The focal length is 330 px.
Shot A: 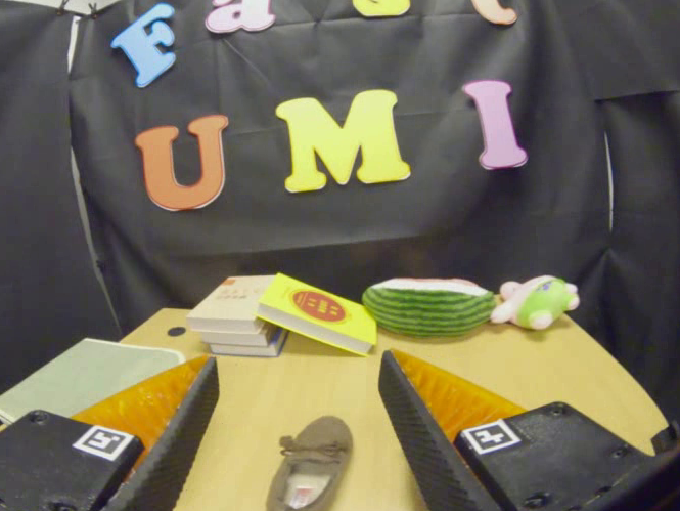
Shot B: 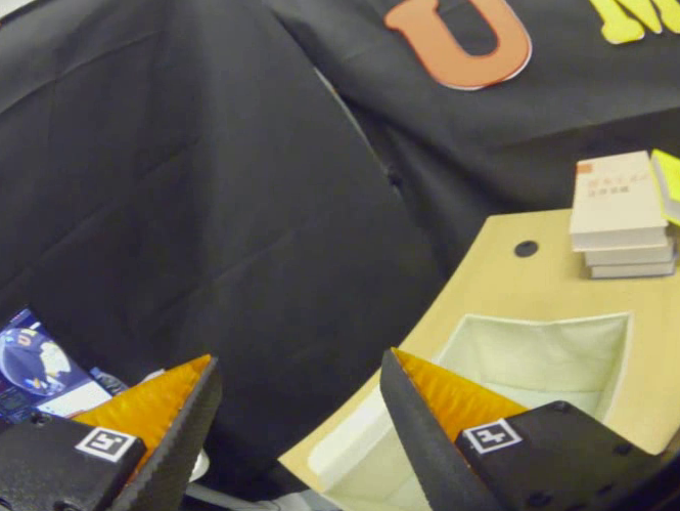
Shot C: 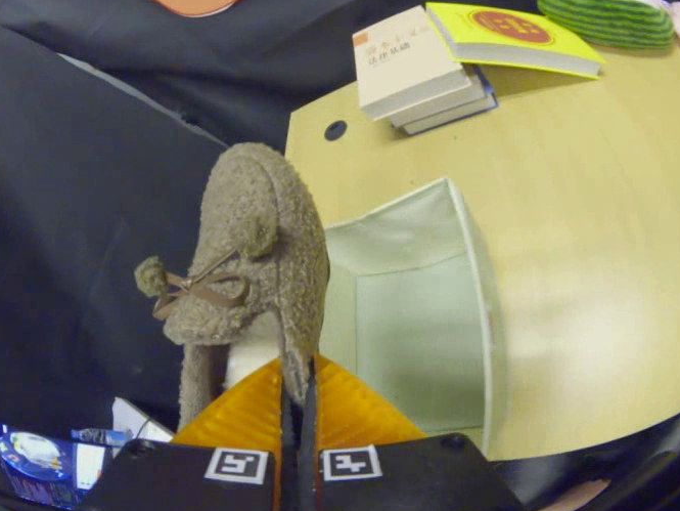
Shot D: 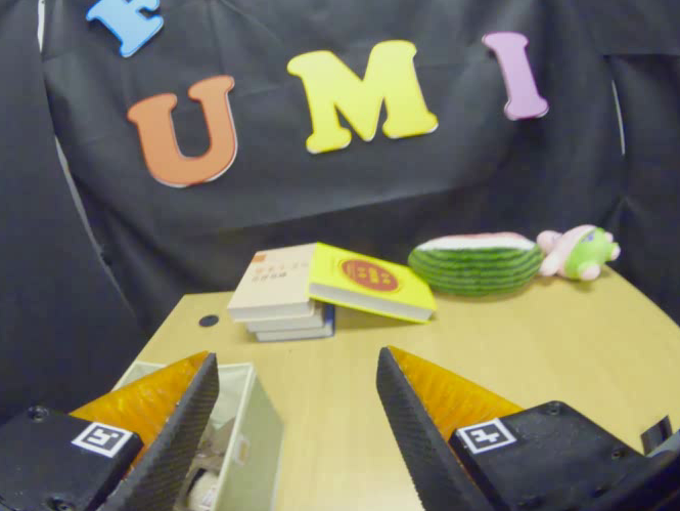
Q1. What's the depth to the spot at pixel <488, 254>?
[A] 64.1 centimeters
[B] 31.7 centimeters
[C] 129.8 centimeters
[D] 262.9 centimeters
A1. [A]

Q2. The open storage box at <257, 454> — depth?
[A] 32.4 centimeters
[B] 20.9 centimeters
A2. [A]

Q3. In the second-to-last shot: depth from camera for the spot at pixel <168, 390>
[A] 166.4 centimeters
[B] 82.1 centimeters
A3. [B]

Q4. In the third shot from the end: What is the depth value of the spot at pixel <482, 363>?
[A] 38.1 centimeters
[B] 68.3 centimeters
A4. [A]

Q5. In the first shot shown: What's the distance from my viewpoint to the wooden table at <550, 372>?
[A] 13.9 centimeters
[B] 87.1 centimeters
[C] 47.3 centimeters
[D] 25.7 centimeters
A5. [C]

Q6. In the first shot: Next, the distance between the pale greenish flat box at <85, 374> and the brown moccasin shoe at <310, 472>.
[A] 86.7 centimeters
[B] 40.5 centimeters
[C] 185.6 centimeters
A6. [B]

